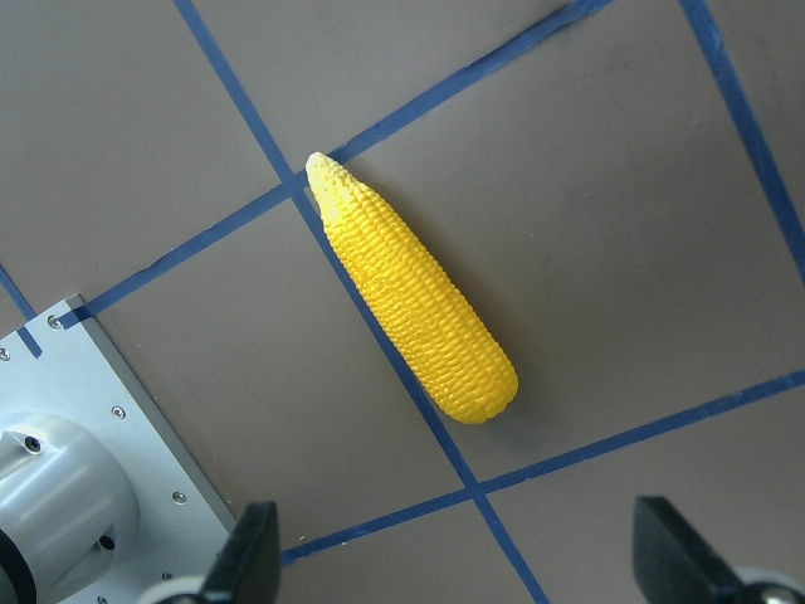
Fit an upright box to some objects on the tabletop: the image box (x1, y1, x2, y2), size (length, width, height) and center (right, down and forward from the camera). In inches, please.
yellow corn cob: [306, 152, 518, 423]; [6.9, 1.8, 1.8]; [0.2, -0.5, 13.4] in

